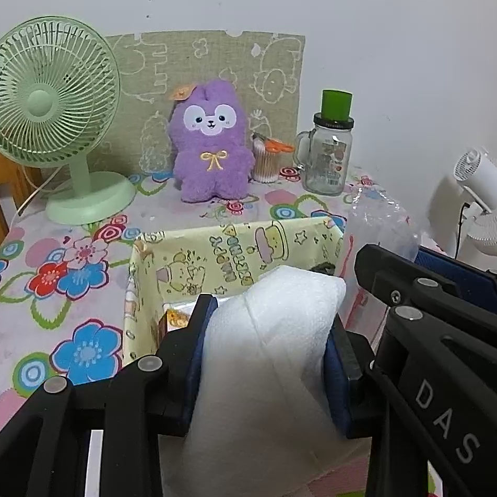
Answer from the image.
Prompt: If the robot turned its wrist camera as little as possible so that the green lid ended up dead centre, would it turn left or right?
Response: right

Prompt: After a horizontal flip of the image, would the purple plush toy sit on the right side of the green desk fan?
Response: no

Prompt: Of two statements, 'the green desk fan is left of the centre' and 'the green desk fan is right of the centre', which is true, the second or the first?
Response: the first

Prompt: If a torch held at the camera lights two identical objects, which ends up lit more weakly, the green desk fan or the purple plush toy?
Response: the purple plush toy

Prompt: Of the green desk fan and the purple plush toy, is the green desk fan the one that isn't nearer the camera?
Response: no

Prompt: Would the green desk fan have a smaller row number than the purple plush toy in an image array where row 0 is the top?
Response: yes

